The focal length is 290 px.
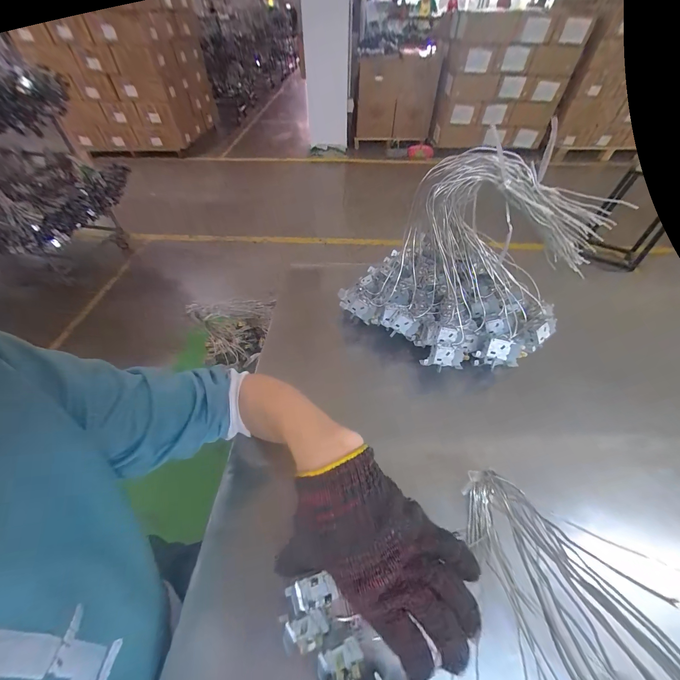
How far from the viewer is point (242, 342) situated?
1373mm

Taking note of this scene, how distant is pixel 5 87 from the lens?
1033mm

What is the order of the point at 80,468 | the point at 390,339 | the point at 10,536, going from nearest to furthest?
the point at 10,536 → the point at 80,468 → the point at 390,339

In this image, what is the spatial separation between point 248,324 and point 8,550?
4.242 ft

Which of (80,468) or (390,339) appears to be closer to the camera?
(80,468)

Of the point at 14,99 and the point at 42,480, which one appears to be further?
the point at 14,99

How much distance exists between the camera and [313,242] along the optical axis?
2156 mm

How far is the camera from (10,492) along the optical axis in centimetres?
17.6

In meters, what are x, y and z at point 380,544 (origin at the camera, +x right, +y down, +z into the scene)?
(0.030, 0.152, 0.215)

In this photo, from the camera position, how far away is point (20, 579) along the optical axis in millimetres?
175

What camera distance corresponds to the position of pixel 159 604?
0.301 meters

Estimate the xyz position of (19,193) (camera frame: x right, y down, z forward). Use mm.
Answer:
(-1472, -674, 1335)

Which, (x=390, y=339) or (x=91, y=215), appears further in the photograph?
(x=91, y=215)

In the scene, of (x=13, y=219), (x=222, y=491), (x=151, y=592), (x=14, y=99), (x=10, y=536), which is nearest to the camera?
(x=10, y=536)

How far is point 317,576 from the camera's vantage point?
244 mm

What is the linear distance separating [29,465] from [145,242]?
2443mm

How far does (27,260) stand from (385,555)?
91.95 inches

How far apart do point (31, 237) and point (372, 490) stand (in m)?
1.876

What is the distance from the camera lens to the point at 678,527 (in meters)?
0.383

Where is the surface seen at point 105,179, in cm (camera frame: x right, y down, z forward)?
(-116.4, -79.5, 144.0)

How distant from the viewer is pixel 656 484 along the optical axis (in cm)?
40.5

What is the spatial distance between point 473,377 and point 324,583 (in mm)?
407

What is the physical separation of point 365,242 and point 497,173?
1.913m
